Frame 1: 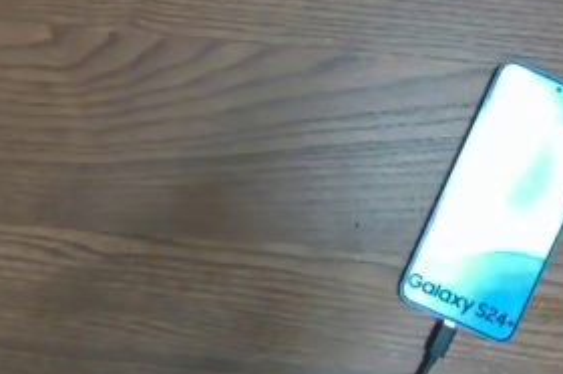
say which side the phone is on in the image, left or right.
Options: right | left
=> right
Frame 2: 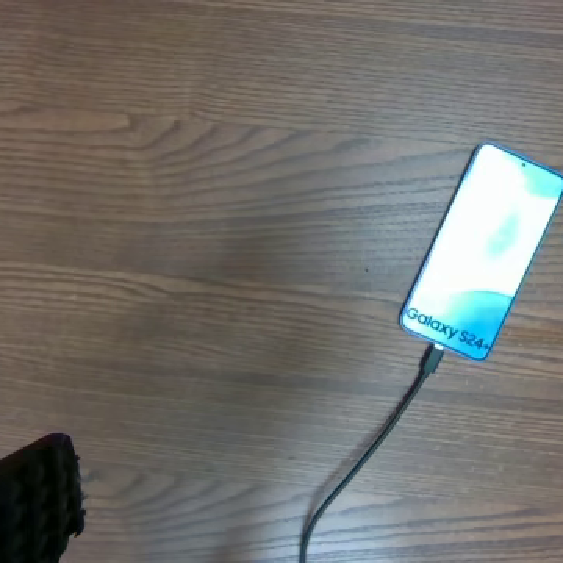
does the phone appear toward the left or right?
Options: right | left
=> right
